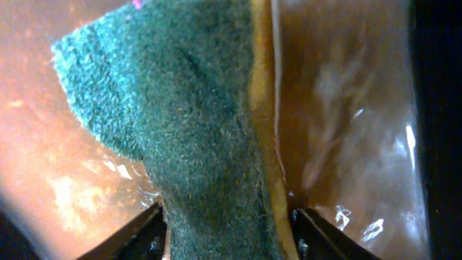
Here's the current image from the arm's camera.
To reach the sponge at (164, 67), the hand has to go left.
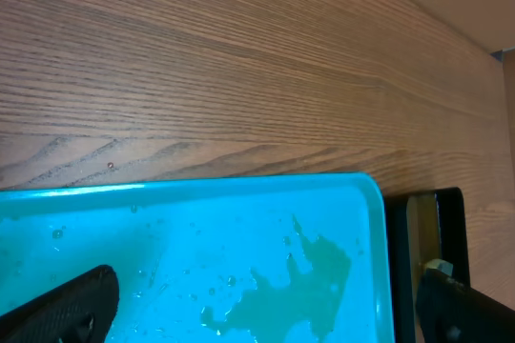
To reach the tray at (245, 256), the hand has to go left.
